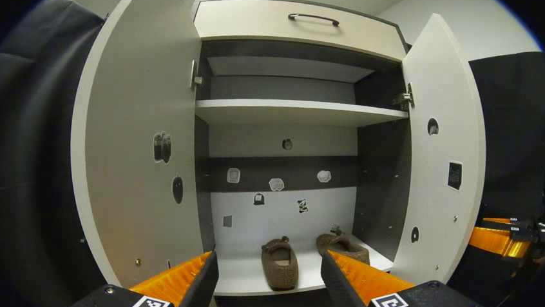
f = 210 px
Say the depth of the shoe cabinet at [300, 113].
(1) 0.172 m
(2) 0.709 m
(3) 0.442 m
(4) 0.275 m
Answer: (3) 0.442 m
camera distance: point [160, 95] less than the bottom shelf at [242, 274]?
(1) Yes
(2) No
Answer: (1) Yes
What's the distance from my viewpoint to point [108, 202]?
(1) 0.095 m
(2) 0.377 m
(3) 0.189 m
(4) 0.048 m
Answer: (1) 0.095 m
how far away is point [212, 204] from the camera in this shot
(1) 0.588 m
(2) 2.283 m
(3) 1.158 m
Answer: (1) 0.588 m
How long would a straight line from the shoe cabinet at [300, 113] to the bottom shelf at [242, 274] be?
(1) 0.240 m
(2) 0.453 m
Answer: (2) 0.453 m
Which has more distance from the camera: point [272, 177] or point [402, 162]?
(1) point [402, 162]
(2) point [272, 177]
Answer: (2) point [272, 177]
